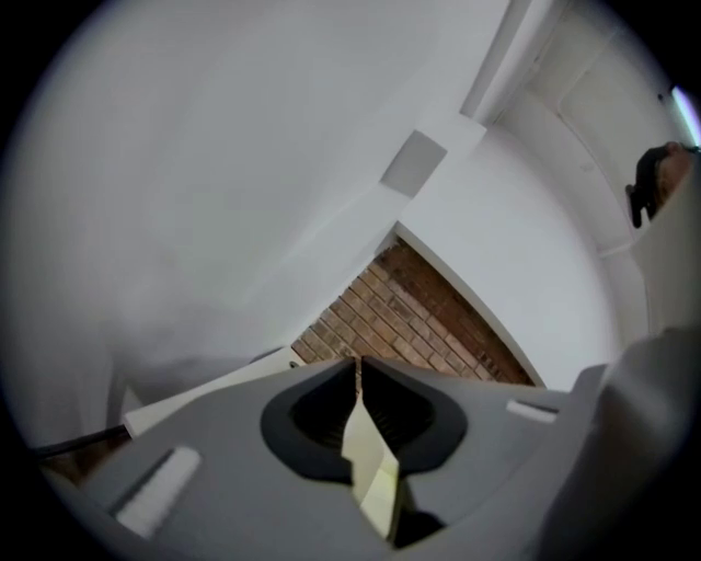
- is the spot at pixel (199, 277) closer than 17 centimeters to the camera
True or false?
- False
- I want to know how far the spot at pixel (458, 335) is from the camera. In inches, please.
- 26.2 inches
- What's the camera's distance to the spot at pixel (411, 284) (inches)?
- 28.3 inches
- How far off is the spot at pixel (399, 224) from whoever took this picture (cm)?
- 62.9 centimeters
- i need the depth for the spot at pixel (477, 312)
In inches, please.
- 27.1 inches
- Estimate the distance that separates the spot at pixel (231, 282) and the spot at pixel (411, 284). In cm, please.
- 67.1 centimeters
